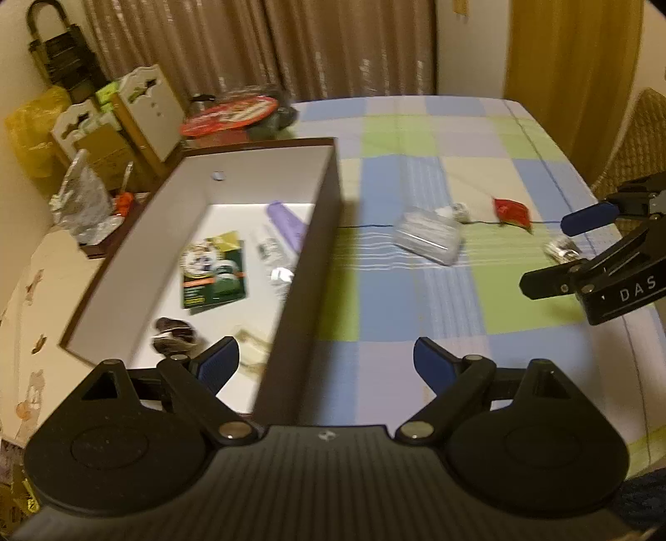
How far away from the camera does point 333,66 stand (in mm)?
1289

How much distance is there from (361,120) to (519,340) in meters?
0.537

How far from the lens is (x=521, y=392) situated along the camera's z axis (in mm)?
70

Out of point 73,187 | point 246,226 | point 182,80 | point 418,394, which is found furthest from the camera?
point 182,80

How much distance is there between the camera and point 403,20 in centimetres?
102.4

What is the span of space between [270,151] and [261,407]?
12.52 inches

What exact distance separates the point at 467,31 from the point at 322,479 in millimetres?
1220

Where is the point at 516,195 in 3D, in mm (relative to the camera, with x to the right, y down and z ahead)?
(297, -134, 411)

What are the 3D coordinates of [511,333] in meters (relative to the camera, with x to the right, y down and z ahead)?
(0.204, 0.060, 0.297)

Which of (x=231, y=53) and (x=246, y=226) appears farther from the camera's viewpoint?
(x=231, y=53)

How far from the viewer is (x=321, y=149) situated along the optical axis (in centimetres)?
36.3

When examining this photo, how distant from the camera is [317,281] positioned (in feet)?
1.067

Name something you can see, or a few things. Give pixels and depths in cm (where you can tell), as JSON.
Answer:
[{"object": "green card", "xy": [212, 275], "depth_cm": 37.8}, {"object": "clear packet", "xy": [429, 239]}, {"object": "checked tablecloth", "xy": [416, 291], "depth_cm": 35.4}, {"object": "purple tube", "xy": [287, 225], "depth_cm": 40.8}, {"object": "red-lidded bowl", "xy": [233, 117], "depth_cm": 49.4}, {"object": "brown box", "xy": [321, 233]}]

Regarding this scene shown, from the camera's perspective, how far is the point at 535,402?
0.205 ft

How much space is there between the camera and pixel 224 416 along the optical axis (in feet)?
0.222

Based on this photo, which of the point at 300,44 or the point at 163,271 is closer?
the point at 163,271

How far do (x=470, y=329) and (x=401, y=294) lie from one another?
3.55 inches

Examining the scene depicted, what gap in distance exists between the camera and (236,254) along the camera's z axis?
39.9 cm
